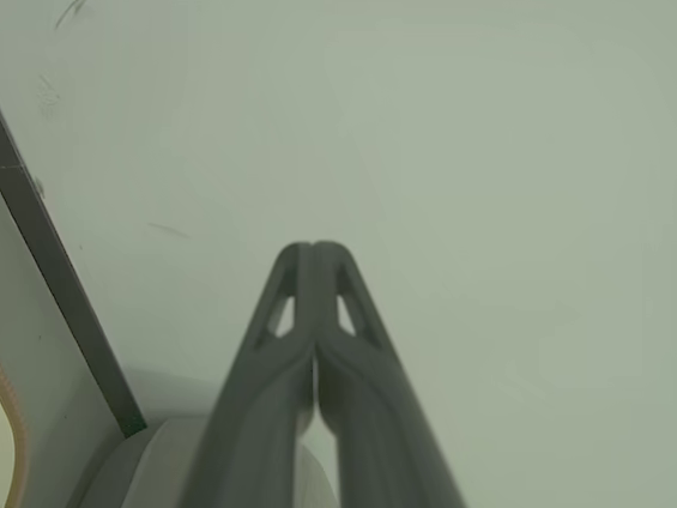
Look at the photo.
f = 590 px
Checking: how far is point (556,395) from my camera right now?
About 65.1 centimetres from the camera.
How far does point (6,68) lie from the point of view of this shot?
It's about 53.4 centimetres away.
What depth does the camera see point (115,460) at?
70.6 centimetres or so.
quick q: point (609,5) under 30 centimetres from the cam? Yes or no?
no
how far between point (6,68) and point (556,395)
65.1 centimetres or so.
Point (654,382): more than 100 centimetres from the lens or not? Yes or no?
no
